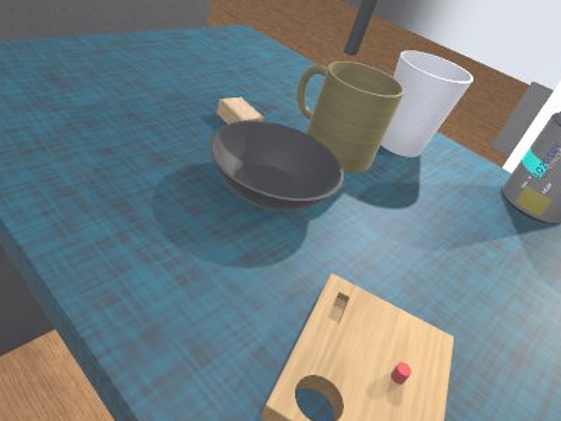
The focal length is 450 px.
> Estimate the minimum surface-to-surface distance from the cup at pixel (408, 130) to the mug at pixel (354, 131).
2.3 cm
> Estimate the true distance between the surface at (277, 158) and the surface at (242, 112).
8.0 cm
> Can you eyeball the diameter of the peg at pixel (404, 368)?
0.9 cm
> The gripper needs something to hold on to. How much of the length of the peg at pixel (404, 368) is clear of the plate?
1.0 cm
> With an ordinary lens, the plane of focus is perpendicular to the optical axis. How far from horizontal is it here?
53°
